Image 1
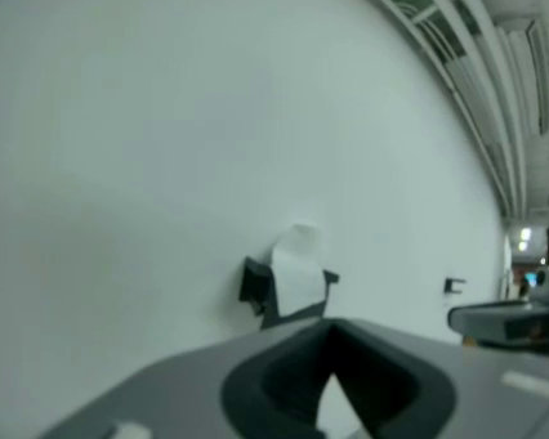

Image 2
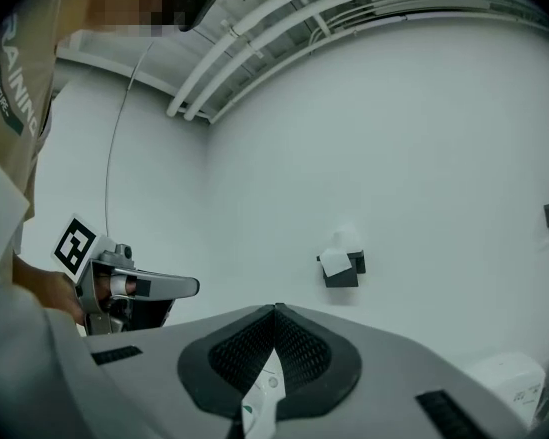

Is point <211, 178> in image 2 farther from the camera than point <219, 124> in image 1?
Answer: yes
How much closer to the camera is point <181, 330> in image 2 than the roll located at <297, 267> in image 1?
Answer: 27.8 cm
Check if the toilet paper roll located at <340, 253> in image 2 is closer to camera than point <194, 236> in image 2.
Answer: yes
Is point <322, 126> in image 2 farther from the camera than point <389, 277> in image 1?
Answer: yes
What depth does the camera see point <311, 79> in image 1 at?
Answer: approx. 47.6 cm
